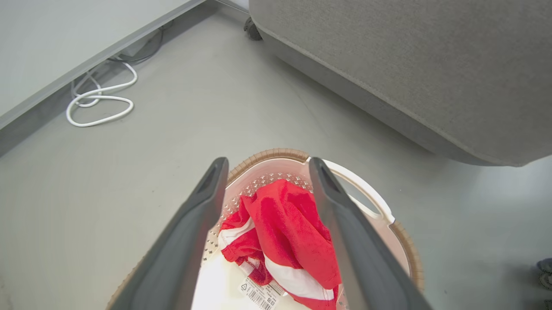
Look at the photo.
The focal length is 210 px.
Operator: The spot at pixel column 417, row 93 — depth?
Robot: 11.8in
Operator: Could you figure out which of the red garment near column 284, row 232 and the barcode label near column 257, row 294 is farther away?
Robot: The barcode label
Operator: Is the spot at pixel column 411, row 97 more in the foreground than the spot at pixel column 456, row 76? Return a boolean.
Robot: False
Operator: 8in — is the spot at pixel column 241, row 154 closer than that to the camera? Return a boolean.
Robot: False
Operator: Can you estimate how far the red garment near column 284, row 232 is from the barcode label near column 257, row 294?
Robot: 5.9in
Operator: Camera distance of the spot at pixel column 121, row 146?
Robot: 17.6in
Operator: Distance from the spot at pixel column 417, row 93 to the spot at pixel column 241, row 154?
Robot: 12.8in
